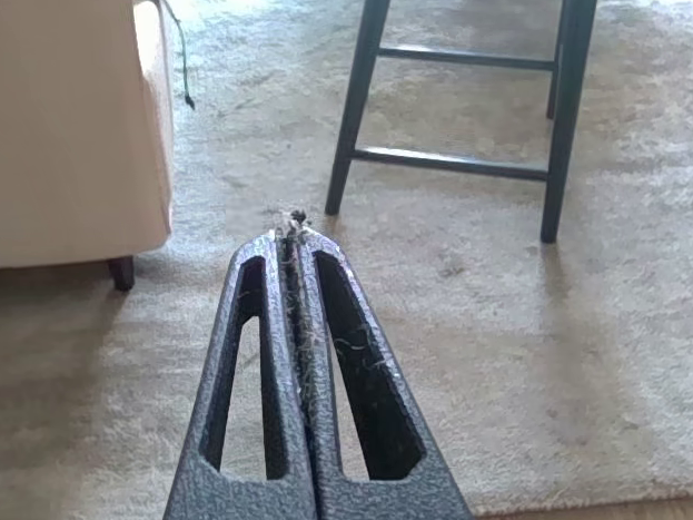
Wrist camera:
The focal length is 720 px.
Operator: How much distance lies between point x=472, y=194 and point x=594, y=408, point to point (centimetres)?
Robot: Estimated: 45.1 cm.
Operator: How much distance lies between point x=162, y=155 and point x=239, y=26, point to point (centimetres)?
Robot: Estimated: 88.0 cm.
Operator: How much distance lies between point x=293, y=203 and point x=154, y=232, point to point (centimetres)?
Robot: Estimated: 35.6 cm.
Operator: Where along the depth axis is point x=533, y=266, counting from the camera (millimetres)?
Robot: It's about 1225 mm away.
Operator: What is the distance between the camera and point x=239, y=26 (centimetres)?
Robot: Around 172.1 cm.
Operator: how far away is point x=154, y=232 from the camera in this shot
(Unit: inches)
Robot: Point x=154, y=232 sits about 39.3 in away.
